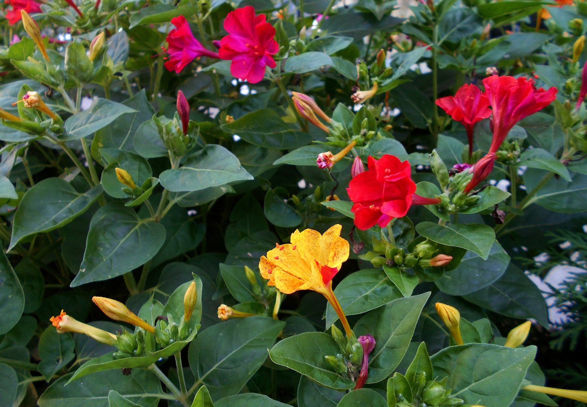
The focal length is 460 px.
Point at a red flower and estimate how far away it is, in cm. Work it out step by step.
Position in the image: (384, 192)
Endpoints: (352, 211), (411, 176)
Size in pixels = sqrt((411 - 352)^2 + (211 - 176)^2) = 69 px
Physical size: about 2.7 cm
Depth = focal length * physical size / size in pixels = 460 * 2.7 / 69 = 18.0 cm
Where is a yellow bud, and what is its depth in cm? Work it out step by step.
Position in the image: (82, 328)
Endpoints: (50, 318), (115, 340)
Size in pixels = sqrt((115 - 50)^2 + (340 - 318)^2) = 69 px
Physical size: about 2.9 cm
Depth = focal length * physical size / size in pixels = 460 * 2.9 / 69 = 19.3 cm
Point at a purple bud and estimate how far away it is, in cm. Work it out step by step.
Position in the image: (364, 364)
Endpoints: (360, 388), (368, 335)
Size in pixels = sqrt((368 - 360)^2 + (388 - 335)^2) = 54 px
Physical size: about 2.1 cm
Depth = focal length * physical size / size in pixels = 460 * 2.1 / 54 = 17.9 cm
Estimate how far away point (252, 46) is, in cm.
25.1
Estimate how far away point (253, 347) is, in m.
0.206
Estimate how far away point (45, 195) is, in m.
0.243
